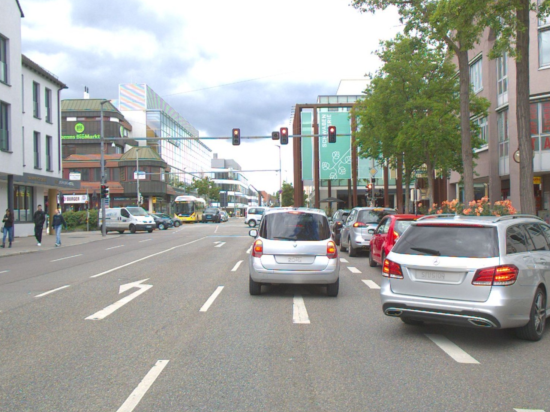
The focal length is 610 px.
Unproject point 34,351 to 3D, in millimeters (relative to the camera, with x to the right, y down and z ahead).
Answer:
(-2606, 1503, 6667)

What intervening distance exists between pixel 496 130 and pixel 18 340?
33746mm

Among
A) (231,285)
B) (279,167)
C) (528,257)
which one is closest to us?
(528,257)

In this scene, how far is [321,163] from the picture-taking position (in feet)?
226

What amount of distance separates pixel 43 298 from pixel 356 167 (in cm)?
6345

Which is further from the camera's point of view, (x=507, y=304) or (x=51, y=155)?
(x=51, y=155)

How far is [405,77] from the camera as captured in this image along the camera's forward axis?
2622 centimetres

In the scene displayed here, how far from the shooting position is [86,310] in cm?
918

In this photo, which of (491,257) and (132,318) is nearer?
(491,257)

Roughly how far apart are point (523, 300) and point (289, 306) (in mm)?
4037

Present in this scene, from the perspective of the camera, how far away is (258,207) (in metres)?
53.7

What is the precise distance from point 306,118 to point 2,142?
4266 centimetres

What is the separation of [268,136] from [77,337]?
32217mm

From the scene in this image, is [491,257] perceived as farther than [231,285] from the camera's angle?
No

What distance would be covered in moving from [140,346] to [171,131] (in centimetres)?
3312

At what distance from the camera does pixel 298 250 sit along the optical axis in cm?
1068

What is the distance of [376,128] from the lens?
27.5m

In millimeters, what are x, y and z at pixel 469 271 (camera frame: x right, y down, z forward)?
(2227, 721, 6861)

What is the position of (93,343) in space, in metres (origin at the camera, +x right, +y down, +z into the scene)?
(-2.07, 1.51, 7.01)

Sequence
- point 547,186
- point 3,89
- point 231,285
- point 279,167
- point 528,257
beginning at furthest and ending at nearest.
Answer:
point 279,167 → point 547,186 → point 3,89 → point 231,285 → point 528,257

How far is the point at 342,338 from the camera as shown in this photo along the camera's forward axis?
7.38m

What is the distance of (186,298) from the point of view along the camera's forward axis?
1062cm

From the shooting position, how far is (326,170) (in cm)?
6881
